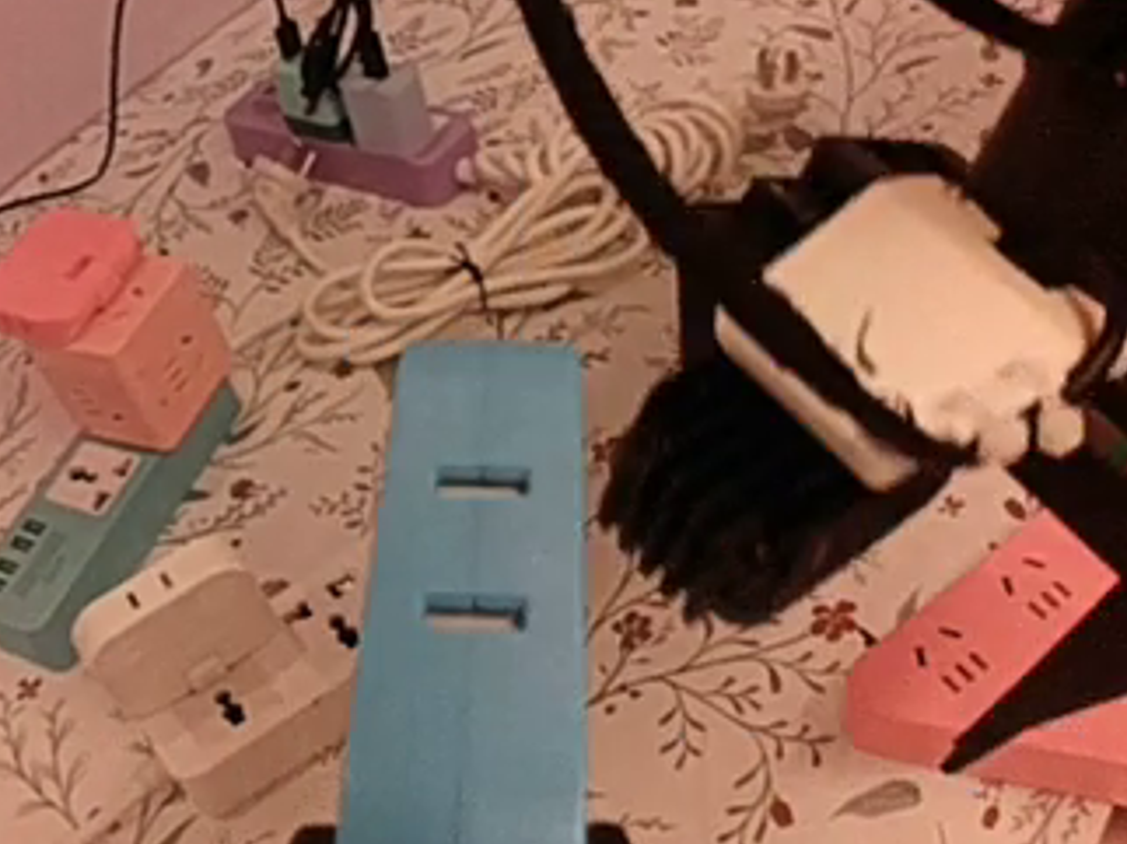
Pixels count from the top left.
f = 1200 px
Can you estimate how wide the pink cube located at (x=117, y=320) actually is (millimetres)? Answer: 75 mm
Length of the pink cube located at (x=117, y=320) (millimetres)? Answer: 109 mm
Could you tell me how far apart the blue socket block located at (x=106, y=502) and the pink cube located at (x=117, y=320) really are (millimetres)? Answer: 78 mm
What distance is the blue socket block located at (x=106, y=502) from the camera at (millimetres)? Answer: 482 mm
